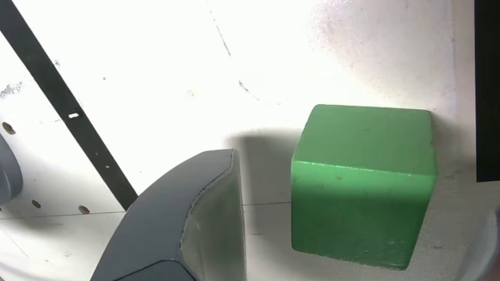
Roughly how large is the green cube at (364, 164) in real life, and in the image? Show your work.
Physical size: about 5.4 cm
Endpoints: (359, 262), (367, 107)
Size in the image = sqrt((367 - 359)^2 + (262 - 107)^2) = 155 px
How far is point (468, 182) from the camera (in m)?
0.126
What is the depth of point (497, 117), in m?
0.109
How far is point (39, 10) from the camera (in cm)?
14.9
